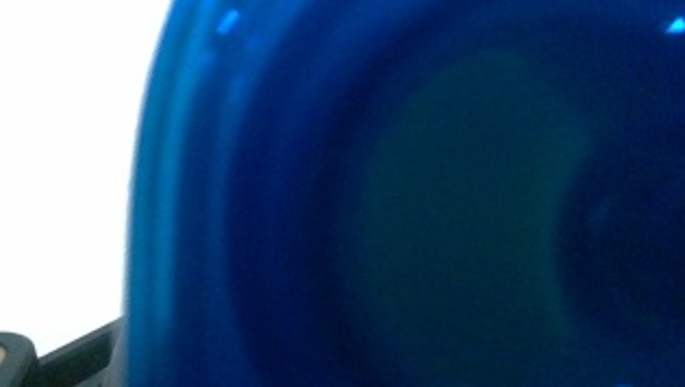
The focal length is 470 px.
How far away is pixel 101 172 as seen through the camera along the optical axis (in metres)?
0.19

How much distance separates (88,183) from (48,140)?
2.6cm

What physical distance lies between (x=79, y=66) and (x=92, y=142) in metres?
0.03

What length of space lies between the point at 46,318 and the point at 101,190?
53mm

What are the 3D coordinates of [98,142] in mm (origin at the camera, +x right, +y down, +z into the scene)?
(-100, -21, 189)

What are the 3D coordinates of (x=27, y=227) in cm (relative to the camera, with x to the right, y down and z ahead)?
(-12.7, 1.4, 18.6)

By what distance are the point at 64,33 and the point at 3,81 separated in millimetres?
32

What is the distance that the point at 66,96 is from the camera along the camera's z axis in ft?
0.63

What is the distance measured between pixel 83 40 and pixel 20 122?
43mm

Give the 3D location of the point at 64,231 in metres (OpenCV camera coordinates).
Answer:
(-0.111, 0.015, 0.185)

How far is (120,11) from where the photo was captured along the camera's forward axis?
196 mm

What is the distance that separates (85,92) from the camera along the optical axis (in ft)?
0.63

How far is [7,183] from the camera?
0.616 ft

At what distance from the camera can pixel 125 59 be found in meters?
0.19

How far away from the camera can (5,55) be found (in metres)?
0.19

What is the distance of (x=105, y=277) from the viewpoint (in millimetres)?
183

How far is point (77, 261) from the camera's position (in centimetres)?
18.4
